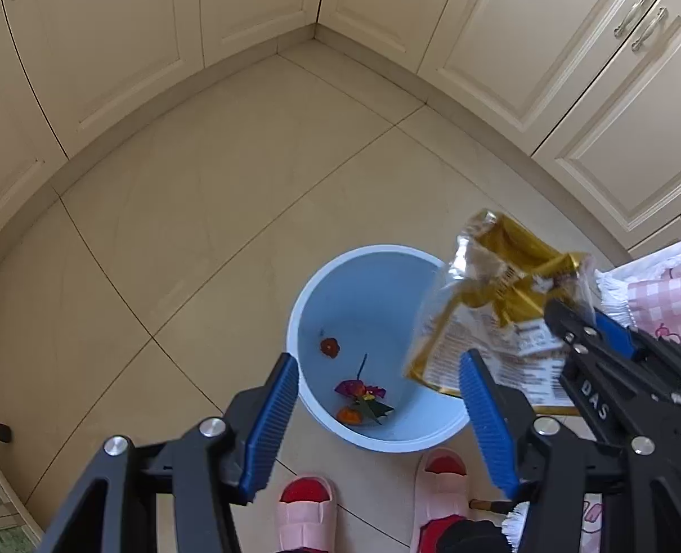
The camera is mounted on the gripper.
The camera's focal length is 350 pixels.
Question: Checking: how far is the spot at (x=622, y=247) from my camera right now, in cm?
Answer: 76.2 centimetres

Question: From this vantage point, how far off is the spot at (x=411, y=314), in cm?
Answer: 53.8 centimetres

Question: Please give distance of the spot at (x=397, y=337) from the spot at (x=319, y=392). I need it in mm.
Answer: 173 millimetres

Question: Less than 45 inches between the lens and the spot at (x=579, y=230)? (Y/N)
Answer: Y

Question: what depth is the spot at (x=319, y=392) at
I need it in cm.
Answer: 56.0 centimetres

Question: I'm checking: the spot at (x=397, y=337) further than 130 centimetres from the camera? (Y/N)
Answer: N

